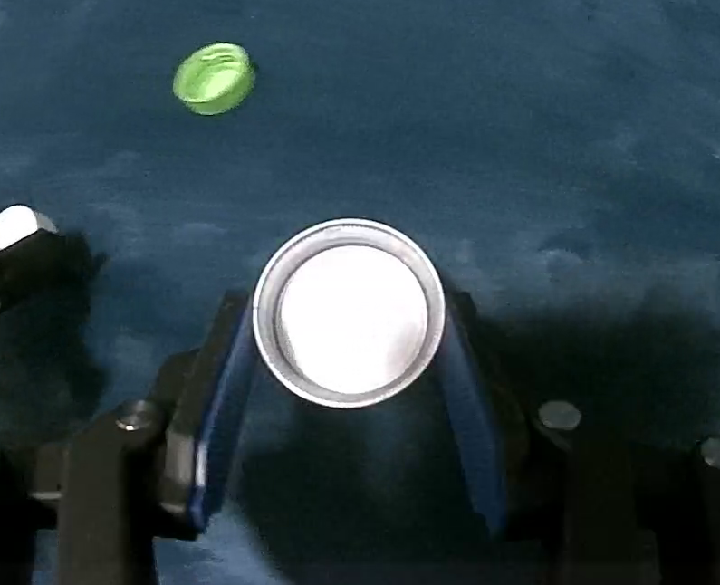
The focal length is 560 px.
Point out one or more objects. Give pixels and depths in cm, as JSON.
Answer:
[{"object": "green cap", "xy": [214, 78], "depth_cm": 20.0}, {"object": "silver-rimmed round lid", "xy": [350, 313], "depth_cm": 12.3}, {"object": "white cap", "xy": [13, 227], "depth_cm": 17.7}]

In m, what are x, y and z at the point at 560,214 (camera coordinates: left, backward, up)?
(-0.059, -0.155, 0.021)

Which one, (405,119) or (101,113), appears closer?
(405,119)

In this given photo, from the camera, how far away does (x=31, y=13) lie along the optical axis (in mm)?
286

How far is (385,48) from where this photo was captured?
0.629 ft

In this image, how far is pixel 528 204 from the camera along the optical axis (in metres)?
0.159

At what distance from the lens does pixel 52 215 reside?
21.5 centimetres

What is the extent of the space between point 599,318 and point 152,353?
142 mm

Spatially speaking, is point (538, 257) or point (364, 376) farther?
point (538, 257)

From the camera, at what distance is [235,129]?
0.199 m

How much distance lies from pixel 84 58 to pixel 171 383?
0.228 m

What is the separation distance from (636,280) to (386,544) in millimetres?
101

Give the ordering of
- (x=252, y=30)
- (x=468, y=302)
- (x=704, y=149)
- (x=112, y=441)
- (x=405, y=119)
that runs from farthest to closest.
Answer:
(x=252, y=30), (x=405, y=119), (x=704, y=149), (x=468, y=302), (x=112, y=441)

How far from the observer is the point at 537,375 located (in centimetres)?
14.6

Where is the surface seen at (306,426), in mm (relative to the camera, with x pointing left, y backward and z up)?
(15, -162, -40)

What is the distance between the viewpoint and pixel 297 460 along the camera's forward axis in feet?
0.525

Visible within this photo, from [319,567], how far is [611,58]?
0.186 m

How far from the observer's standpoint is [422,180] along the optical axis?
0.562 feet
